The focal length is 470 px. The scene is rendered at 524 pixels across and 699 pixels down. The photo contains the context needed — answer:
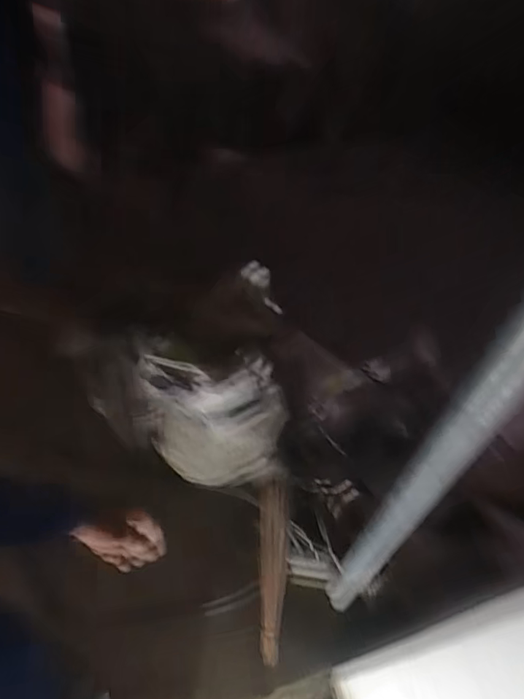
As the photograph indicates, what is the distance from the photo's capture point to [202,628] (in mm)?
1216

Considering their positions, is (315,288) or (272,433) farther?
(315,288)

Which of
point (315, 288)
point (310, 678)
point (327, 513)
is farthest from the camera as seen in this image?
point (315, 288)

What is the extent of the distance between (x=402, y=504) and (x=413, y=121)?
3.568ft

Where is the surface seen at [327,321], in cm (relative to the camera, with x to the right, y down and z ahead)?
(27.1, -11.6, 197.0)

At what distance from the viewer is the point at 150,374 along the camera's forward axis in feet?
3.851

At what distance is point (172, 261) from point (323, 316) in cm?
70.0

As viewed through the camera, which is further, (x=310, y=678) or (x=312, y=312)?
(x=312, y=312)

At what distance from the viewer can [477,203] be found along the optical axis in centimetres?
157.9

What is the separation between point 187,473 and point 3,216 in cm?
91.2

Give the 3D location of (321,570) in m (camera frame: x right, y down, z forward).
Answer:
(0.160, 0.598, 1.283)

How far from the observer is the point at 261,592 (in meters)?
1.221

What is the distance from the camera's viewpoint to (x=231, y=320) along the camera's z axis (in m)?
1.383

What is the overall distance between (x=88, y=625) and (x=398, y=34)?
155.3 centimetres

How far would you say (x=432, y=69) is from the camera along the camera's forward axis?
44.72 inches

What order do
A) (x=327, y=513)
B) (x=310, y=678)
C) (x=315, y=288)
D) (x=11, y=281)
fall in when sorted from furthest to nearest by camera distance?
(x=315, y=288) > (x=11, y=281) > (x=327, y=513) > (x=310, y=678)

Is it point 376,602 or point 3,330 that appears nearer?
point 376,602

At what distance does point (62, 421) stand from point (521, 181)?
1788 millimetres

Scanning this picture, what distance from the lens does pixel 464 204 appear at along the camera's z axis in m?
1.597

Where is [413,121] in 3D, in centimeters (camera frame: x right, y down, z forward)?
(43.2, -64.8, 134.9)

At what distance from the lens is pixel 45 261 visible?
1.507m

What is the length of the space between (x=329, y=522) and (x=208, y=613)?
1.294ft

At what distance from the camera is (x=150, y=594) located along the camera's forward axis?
126.6cm
